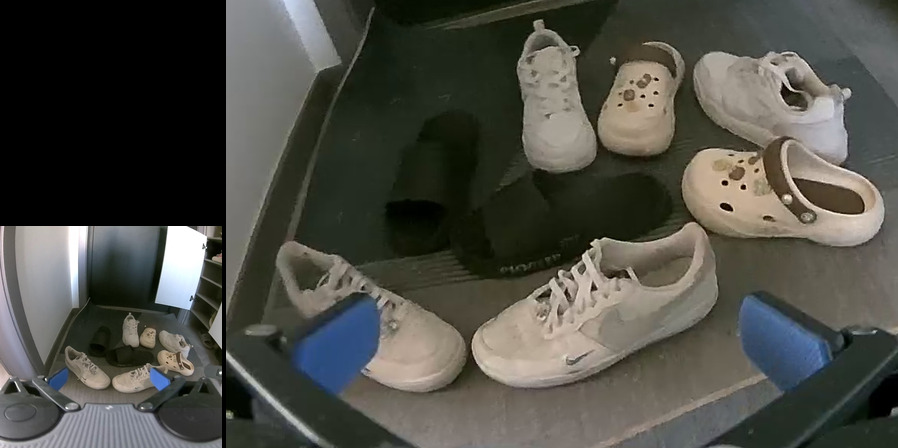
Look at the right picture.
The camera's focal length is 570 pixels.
Operator: I'm curious how wide the cream clog at (639, 110) is. Answer in cm. Roughly is fine.
Robot: 10
